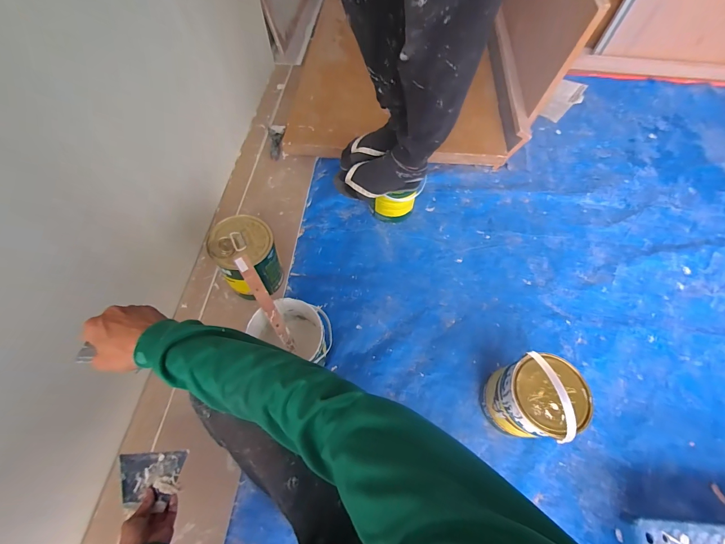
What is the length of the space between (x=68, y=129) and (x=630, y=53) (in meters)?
2.036

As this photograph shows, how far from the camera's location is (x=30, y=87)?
41.2cm

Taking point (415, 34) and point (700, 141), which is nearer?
point (415, 34)

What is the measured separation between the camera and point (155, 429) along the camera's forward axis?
0.813 metres

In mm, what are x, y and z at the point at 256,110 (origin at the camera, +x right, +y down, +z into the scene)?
(-456, -693, 1368)

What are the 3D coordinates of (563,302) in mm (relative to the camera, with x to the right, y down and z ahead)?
(612, 92, 968)

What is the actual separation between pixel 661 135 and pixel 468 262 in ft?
3.498

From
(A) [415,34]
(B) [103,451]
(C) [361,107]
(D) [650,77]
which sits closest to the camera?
(A) [415,34]

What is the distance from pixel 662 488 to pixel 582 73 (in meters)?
1.681

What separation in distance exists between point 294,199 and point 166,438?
798 millimetres

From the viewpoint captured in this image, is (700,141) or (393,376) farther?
(700,141)

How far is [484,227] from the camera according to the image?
1.093 meters

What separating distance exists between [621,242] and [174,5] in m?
1.505

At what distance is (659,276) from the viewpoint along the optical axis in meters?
1.006

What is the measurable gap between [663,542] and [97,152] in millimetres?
1270

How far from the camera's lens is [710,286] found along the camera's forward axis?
3.244ft

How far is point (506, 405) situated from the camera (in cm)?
68.1

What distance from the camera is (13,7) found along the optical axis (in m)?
0.418

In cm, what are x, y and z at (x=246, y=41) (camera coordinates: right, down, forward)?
(-44.4, -88.5, 122.2)

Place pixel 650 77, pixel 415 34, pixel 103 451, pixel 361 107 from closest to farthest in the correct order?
pixel 415 34
pixel 103 451
pixel 361 107
pixel 650 77

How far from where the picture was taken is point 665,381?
86.2cm

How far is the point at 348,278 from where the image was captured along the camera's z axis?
3.296 ft

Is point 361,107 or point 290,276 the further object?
point 361,107
